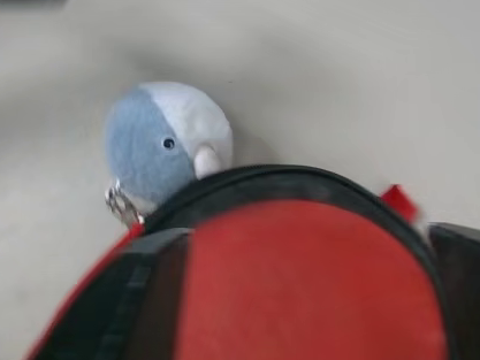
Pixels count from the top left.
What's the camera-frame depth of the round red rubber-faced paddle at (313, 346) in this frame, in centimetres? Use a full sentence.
Relative to the camera, the round red rubber-faced paddle at (313, 346) sits at a depth of 19.8cm.
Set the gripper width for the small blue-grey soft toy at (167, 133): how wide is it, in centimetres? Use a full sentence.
For the small blue-grey soft toy at (167, 133), the width is 6.7cm.
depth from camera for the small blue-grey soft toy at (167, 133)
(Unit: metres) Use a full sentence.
Looking through the camera, the small blue-grey soft toy at (167, 133) is about 0.234m away.
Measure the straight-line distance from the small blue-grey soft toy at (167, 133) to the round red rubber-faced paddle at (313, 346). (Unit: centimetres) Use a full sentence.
Between the small blue-grey soft toy at (167, 133) and the round red rubber-faced paddle at (313, 346), the distance is 12.6cm.
